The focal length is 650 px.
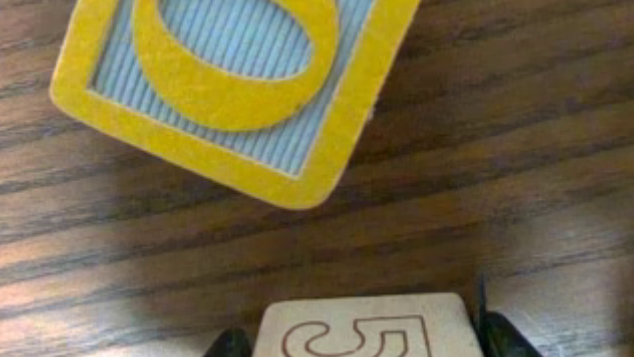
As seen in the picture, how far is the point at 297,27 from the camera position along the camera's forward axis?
0.198ft

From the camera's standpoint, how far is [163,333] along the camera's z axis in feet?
0.341

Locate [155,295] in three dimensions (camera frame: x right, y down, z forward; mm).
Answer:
(-25, 18, 102)

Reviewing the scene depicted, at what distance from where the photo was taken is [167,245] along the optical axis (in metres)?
0.100

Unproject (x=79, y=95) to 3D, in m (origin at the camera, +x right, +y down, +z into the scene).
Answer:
(-0.023, -0.008, 0.063)

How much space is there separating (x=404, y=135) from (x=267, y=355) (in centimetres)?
3.6

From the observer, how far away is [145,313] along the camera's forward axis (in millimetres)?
103

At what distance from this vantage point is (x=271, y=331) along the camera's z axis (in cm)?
9.2

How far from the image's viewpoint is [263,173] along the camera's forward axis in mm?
65

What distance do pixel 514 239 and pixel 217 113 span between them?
55 millimetres

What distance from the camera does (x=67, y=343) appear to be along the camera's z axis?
0.105 m

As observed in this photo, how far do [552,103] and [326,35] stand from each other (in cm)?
4.6

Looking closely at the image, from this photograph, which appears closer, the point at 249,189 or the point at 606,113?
the point at 249,189

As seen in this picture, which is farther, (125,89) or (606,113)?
(606,113)

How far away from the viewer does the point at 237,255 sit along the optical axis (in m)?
0.100

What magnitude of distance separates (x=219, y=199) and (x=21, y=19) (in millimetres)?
38

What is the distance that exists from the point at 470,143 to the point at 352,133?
0.119 feet

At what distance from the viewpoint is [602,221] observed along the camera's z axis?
9.6 cm

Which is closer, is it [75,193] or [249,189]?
[249,189]

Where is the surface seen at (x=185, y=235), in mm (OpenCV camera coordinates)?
(-20, 8, 100)
